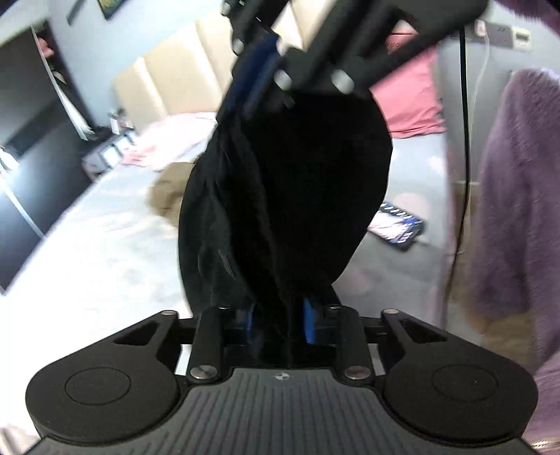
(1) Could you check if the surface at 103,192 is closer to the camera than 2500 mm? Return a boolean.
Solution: True
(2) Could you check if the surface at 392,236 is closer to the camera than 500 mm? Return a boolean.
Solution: True
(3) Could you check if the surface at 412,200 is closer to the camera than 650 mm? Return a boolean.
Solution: True
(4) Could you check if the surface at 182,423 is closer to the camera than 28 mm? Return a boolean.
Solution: False
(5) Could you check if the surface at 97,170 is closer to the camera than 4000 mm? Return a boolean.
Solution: True
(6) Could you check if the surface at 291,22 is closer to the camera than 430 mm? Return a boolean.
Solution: False
